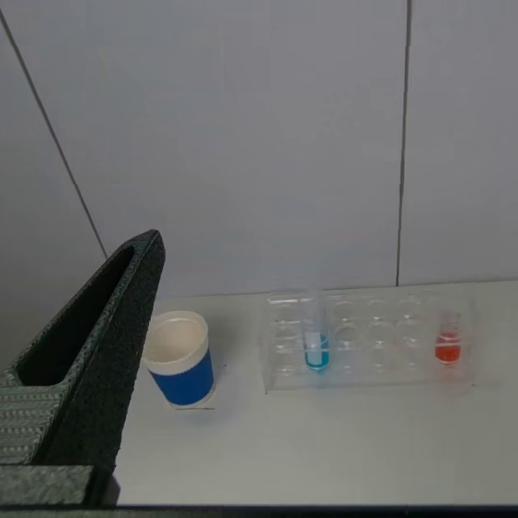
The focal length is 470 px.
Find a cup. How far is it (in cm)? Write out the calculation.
Position in the image: (176, 351)
Opposite edges: (171, 311), (182, 406)
Size in the image = sqrt((182 - 171)**2 + (406 - 311)**2) = 96 px
True size ~ 10.7 cm
Depth = focal length * true size / size in the image = 470 * 10.7 / 96 = 52.4 cm
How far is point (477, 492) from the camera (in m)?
0.43
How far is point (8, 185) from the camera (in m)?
0.59
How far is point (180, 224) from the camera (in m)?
0.61
